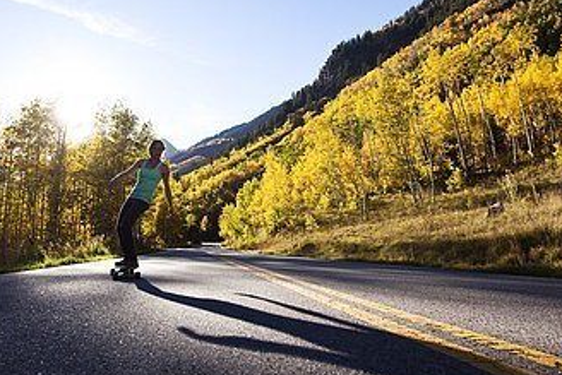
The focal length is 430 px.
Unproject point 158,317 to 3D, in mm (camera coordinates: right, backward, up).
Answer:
(-1017, -3578, -1042)

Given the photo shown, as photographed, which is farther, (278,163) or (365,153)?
(278,163)

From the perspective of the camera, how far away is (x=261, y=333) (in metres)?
3.09

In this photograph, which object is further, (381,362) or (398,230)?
(398,230)

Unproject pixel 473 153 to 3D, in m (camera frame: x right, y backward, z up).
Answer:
(22.33, -53.56, 4.39)

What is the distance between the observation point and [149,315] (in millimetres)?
3632

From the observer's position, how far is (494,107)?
164ft

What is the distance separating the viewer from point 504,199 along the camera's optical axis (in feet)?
98.8

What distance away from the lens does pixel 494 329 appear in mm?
3246

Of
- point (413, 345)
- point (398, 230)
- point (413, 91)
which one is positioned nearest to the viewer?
point (413, 345)

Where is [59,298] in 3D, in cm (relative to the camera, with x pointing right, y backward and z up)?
(-229, -436, -113)

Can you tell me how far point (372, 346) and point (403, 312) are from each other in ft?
4.43

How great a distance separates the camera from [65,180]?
3237 cm

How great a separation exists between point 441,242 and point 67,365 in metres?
15.4

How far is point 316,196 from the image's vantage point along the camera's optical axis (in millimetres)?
49111

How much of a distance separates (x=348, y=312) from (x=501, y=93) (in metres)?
52.5

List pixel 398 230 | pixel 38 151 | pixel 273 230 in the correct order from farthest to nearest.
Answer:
1. pixel 273 230
2. pixel 38 151
3. pixel 398 230

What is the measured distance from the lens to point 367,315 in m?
3.77

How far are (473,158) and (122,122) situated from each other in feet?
134

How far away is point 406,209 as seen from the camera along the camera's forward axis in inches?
1434

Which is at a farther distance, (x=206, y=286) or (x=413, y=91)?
(x=413, y=91)

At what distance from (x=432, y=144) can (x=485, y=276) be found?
40.0 m

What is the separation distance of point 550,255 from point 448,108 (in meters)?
43.4
